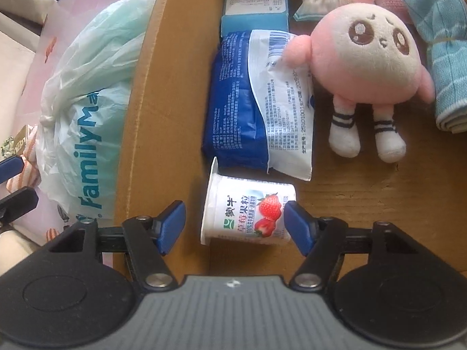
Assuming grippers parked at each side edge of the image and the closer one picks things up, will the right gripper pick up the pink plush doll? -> yes
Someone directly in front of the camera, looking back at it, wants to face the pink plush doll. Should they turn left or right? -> left
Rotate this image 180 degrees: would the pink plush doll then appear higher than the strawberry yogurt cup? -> no
